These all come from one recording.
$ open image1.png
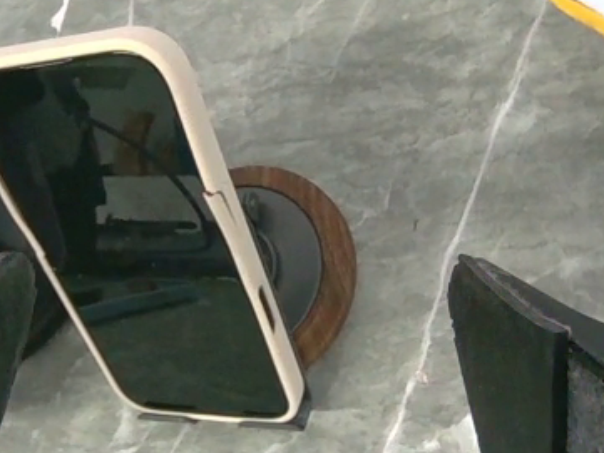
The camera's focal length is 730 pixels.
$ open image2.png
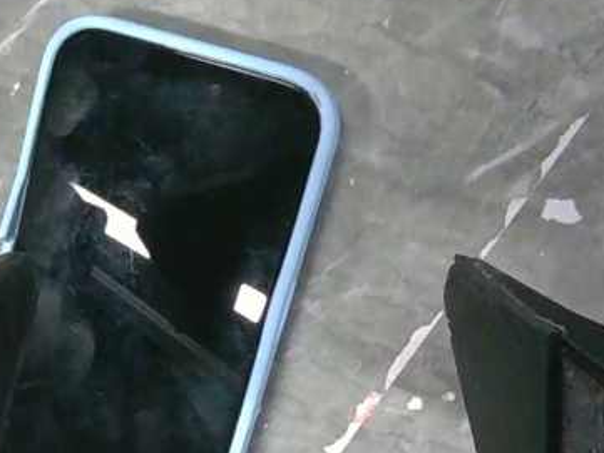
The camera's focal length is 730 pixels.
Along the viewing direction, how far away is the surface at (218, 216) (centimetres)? 17.7 centimeters.
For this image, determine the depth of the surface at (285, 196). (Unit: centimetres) 17.3 centimeters.
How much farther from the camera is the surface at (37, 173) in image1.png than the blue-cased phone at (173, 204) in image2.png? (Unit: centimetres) 3.9 centimeters.
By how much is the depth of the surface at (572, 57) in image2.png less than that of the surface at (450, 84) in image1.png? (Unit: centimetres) 13.5 centimeters.
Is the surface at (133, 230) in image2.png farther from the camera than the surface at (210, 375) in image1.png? No.
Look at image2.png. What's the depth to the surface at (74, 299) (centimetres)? 18.7 centimeters.
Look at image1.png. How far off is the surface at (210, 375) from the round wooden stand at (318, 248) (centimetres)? 6.6 centimeters.
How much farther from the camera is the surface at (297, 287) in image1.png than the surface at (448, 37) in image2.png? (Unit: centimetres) 11.4 centimeters.
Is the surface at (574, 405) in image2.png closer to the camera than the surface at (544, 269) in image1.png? Yes.
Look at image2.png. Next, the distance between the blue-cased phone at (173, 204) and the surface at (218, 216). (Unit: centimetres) 1.2 centimeters.
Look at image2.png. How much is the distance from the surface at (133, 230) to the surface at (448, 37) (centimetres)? 9.0 centimeters.
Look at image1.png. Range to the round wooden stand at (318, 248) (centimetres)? 28.8 centimeters.
